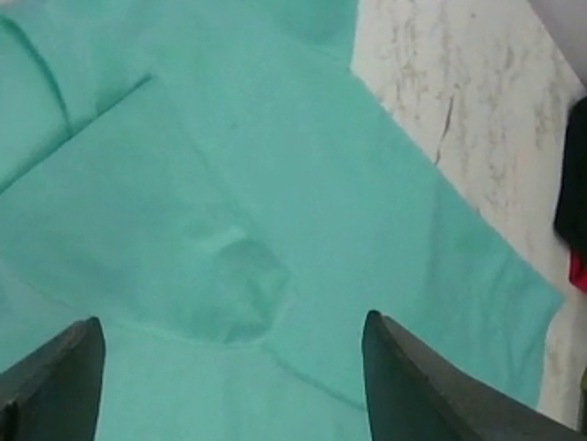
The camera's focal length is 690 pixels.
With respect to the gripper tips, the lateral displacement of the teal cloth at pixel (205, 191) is 1.7 cm to the left.
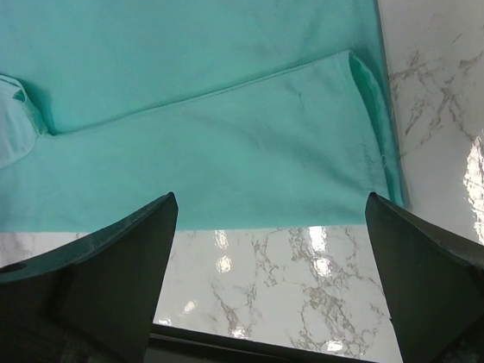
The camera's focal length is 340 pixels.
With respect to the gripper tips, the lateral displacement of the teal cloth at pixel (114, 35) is 15.2 cm to the left.
